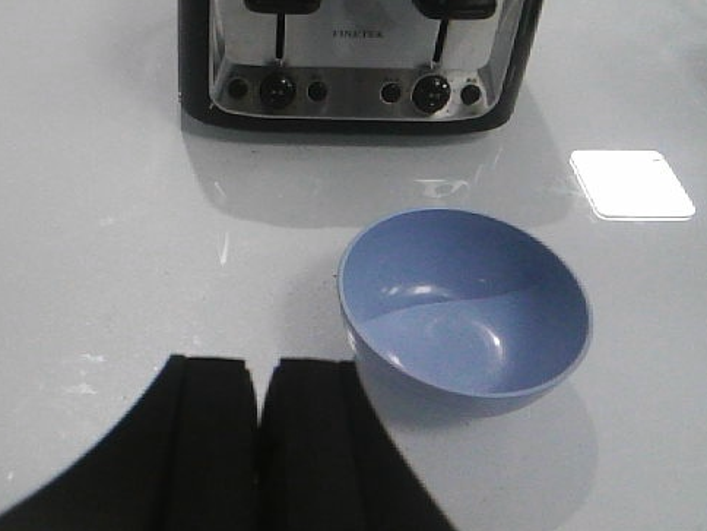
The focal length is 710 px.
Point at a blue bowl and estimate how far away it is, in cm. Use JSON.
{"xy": [460, 304], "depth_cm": 44.5}
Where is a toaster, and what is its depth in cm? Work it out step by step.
Position in the image: (314, 29)
Opposite edges: (178, 30), (533, 30)
Size in pixels = 533 − 178 = 355 px
True size ≈ 25.2 cm
Distance = focal length × true size / size in pixels = 710 × 25.2 / 355 = 50.4 cm
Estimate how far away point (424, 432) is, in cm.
39.3
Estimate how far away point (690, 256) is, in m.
0.49
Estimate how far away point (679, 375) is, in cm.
42.2
